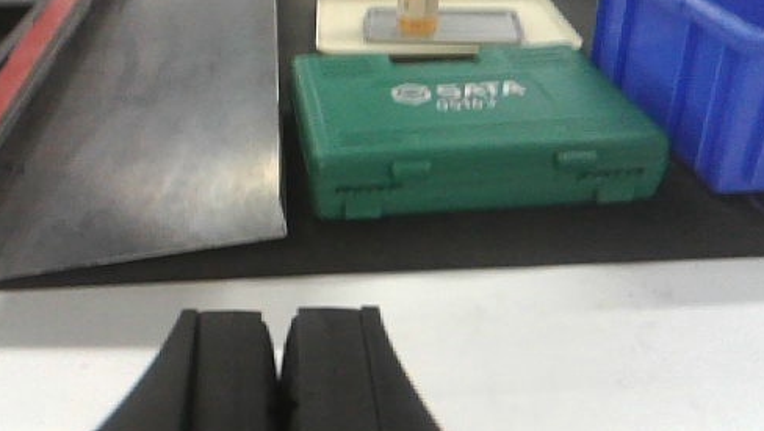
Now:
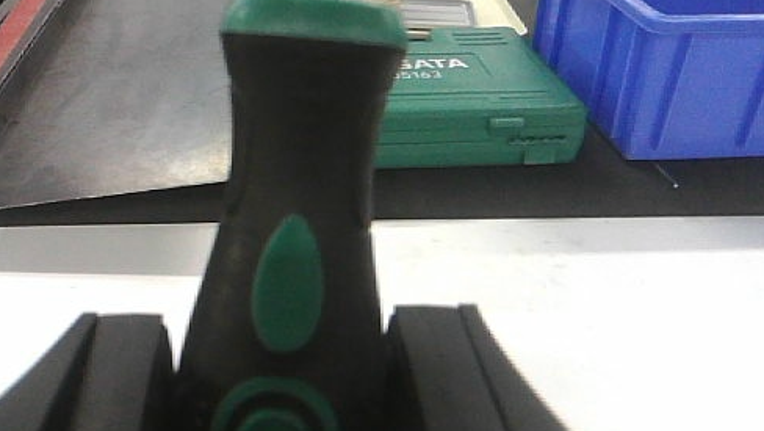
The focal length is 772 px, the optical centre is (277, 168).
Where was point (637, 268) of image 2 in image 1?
[741, 326]
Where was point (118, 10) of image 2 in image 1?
[133, 36]
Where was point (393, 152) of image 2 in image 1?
[446, 193]
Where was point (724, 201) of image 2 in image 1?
out of view
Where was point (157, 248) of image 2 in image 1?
hidden
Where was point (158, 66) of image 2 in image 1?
[178, 99]
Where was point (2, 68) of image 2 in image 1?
[8, 107]
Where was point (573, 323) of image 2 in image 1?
[674, 401]
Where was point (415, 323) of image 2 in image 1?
on the gripper
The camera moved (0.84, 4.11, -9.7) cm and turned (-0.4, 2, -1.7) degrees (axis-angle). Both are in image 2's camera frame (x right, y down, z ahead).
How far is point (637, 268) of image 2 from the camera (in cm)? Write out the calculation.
In image 1: (741, 326)
Lens distortion: small
Corrected for the turn = (741, 326) rotated by (0.4, -2, 1.7) degrees = (700, 330)
Shift in x = 700 - 637 = 63 px
Pixels from centre = 700 - 277 = 423 px
Depth = (focal length · move right - pixels from centre · move ahead) / shift = (772 · 0.84 - 423 · (-9.7)) / 63 = (648.48 - (-4103.1)) / 63 = 4751.58 / 63 = 75.4 cm
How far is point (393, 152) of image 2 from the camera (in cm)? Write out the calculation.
In image 1: (446, 193)
Lens distortion: small
Corrected for the turn = (446, 193) rotated by (0.4, -2, 1.7) degrees = (417, 192)
Shift in y = 192 - 152 = 40 px
Pixels from centre = 192 - 168 = 24 px
Depth = (focal length · move down - pixels from centre · move ahead) / shift = (772 · 4.11 - 24 · (-9.7)) / 40 = (3172.92 - (-232.8)) / 40 = 3405.72 / 40 = 85.1 cm
